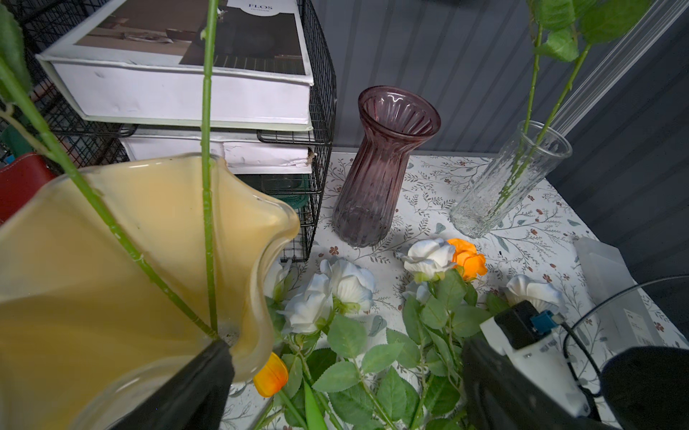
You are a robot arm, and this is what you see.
**Less than 40 cm between the lens and the point at column 257, row 18? Write 1 for yes and 0 for no.**
1

**Estimate the distance from the camera to the point at column 509, row 29. In cm, please.**
45.5 cm

**Does the point at column 149, row 49 or the point at column 445, row 387 sit farther from the camera?**
the point at column 445, row 387

**What's the distance to the point at column 384, row 328 from the camera position? In cm, please.**
34.1 cm

